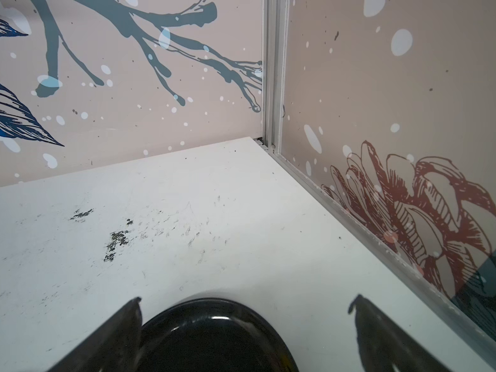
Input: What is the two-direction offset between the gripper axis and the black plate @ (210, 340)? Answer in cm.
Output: 3.1 cm to the left, then 10.0 cm down.
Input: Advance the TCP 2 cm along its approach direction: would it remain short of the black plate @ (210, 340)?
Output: Yes.
